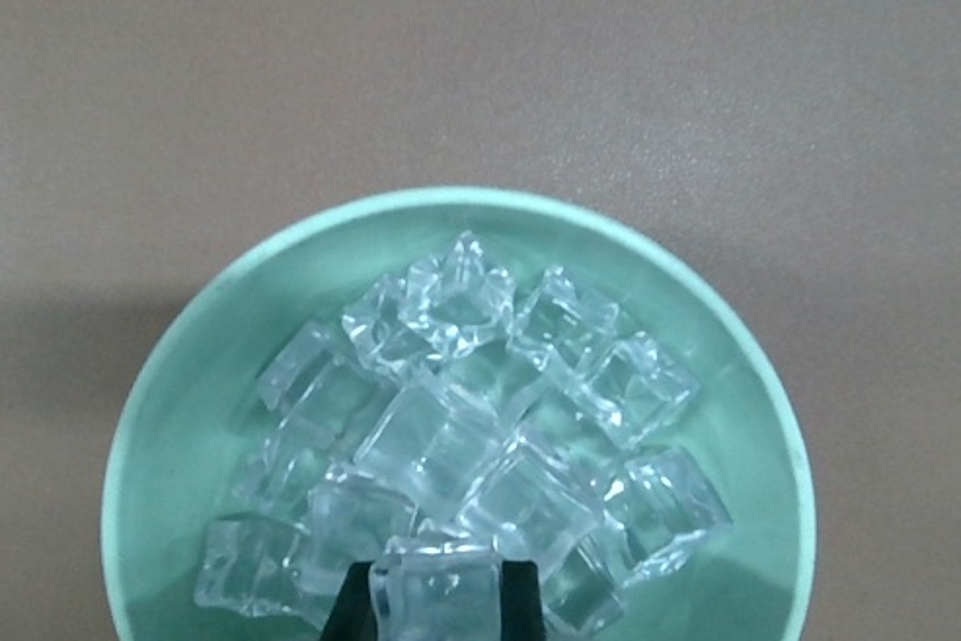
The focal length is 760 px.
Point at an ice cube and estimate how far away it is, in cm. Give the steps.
Pixel: (246, 575)
Edges: (245, 614), (252, 517)
Span in the image = sqrt((252 - 245)^2 + (614 - 517)^2) = 97 px
Physical span: about 2.0 cm
Depth = focal length * physical span / span in the image = 760 * 2.0 / 97 = 15.7 cm
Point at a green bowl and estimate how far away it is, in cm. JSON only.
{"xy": [731, 610], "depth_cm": 15.3}
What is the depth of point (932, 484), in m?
0.19
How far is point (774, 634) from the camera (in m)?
0.14
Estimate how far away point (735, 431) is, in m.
0.15
